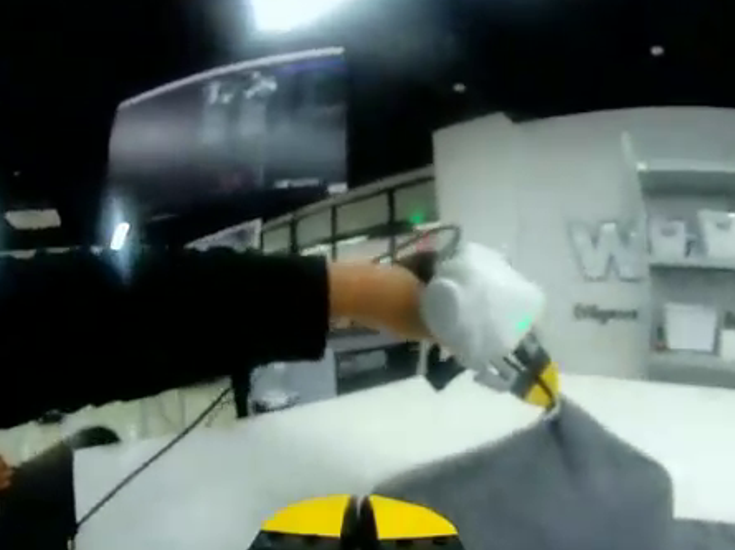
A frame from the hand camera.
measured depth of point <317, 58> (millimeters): 644
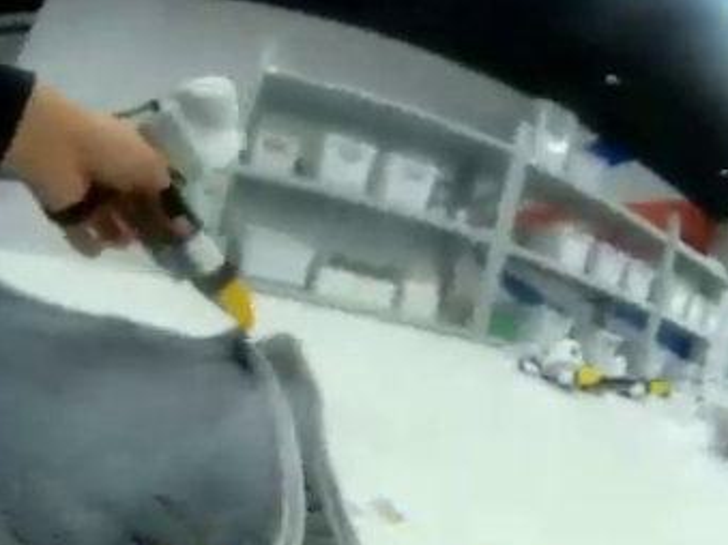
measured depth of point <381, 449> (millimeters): 274
